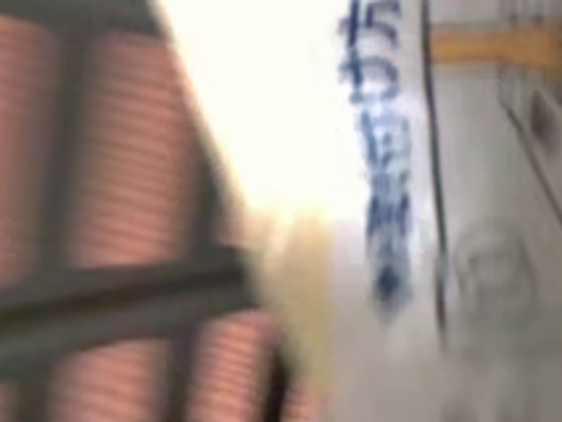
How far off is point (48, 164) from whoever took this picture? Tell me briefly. Close to 9.3 centimeters.
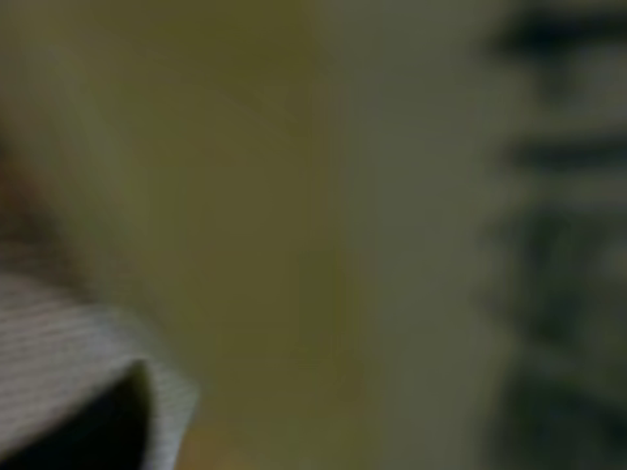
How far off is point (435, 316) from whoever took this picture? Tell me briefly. Close to 14.0 centimeters.
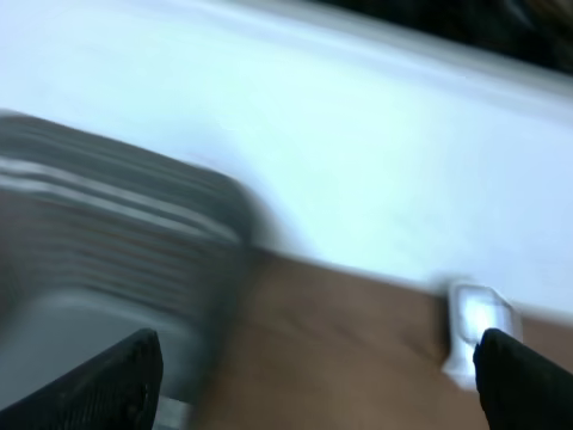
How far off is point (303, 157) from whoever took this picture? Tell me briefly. Close to 50.5 centimeters.
